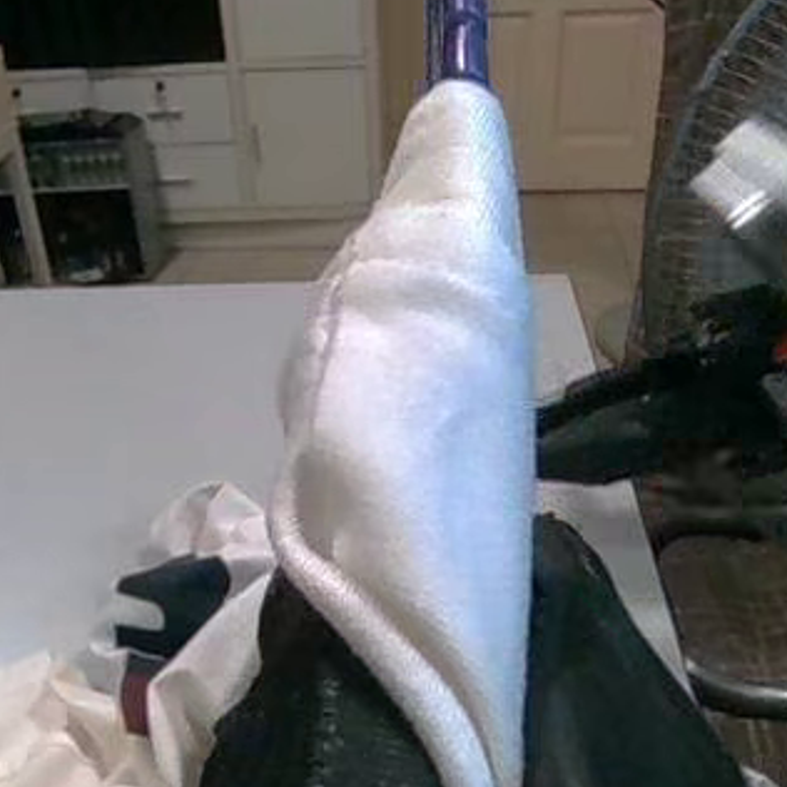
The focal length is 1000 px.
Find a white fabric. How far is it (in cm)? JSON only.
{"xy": [402, 504], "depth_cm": 6.7}
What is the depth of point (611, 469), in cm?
34.5
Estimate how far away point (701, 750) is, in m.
0.06
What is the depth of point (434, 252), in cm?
8.3
